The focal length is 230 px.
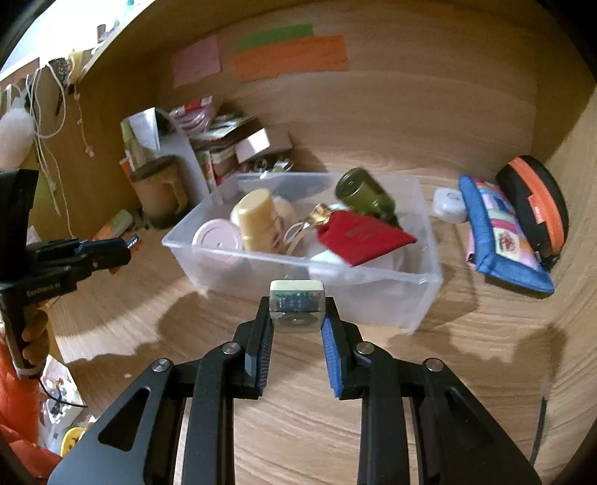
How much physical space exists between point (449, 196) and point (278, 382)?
338 millimetres

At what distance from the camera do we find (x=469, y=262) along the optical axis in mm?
226

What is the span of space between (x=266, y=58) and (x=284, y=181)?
0.23m

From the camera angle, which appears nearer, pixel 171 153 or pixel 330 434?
pixel 330 434

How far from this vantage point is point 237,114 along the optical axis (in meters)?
0.38

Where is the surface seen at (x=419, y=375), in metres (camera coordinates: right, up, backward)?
(0.043, -0.044, -0.062)

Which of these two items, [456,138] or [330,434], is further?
[456,138]

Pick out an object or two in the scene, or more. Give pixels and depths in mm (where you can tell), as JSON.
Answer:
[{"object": "small clear case", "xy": [297, 306]}, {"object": "tabletop", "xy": [466, 354], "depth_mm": 149}]

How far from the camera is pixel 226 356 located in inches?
2.75

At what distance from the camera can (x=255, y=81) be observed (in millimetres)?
325

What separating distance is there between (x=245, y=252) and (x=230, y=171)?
25.2 cm

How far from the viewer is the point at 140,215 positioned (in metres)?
0.42

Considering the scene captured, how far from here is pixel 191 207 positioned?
0.41 metres

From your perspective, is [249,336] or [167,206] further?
[167,206]

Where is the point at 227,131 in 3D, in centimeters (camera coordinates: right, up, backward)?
(-10.7, 18.7, -32.1)

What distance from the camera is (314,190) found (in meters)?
0.29

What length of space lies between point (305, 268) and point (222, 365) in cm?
10.8

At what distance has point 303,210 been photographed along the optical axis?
0.32 metres
